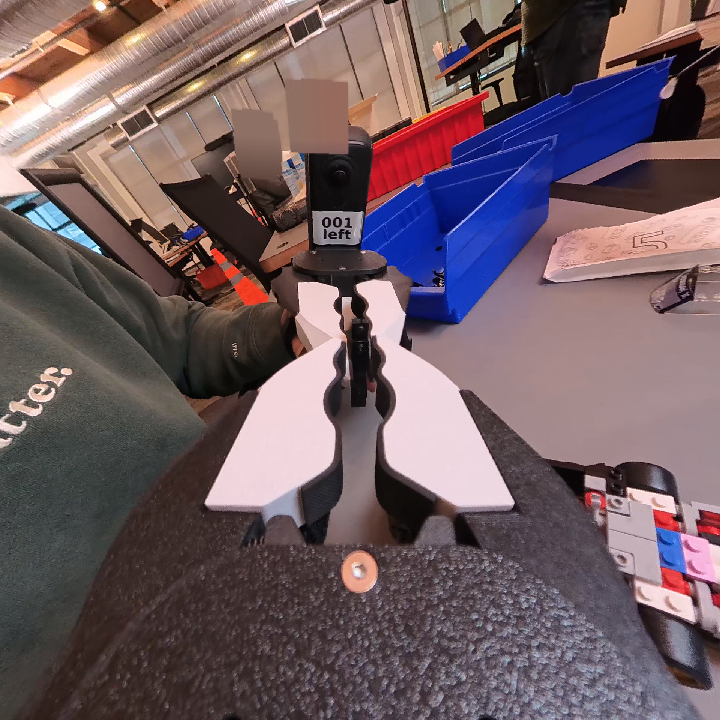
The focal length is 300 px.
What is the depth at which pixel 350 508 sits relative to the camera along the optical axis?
0.726ft

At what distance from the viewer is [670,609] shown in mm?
113

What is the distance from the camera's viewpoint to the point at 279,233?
0.996 meters

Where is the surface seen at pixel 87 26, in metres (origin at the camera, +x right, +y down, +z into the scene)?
(-3.042, -3.724, 3.373)

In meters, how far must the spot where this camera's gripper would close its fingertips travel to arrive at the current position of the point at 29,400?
0.209

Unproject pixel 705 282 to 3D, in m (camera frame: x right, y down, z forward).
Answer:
(0.278, -0.062, 0.243)

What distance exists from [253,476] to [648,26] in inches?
238.24

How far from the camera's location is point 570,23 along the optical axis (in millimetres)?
1519

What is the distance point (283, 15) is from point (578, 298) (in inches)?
259.99

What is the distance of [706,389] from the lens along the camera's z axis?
18.7cm

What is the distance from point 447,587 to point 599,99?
2.363 ft

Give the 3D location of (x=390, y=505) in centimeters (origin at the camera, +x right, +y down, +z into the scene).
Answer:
(0.7, 3.6, 7.5)

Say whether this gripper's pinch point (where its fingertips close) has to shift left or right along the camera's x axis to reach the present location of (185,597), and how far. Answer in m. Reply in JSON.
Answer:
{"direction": "left", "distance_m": 0.027}

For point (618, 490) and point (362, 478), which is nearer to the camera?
point (618, 490)

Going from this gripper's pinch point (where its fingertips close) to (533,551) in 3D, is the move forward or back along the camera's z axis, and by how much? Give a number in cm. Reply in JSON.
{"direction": "back", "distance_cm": 8.9}

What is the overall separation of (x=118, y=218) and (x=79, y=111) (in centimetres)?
584.8

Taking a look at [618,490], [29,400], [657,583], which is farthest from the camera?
[29,400]

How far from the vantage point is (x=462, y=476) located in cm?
6.9

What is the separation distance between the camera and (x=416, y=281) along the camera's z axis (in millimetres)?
458

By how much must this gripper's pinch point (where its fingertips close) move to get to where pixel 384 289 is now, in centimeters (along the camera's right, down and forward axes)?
(1.7, -3.9, 5.9)

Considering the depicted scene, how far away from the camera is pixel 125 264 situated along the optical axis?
24.78 inches

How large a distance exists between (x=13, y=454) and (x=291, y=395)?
19.0 centimetres

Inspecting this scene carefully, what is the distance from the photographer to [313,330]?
0.540ft

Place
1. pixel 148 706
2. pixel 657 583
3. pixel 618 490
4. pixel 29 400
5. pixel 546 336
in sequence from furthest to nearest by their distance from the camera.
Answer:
pixel 546 336, pixel 29 400, pixel 618 490, pixel 657 583, pixel 148 706

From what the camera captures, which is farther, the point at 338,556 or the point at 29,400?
the point at 29,400

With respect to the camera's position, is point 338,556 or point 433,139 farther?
point 433,139

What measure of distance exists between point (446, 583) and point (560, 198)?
61.1 cm
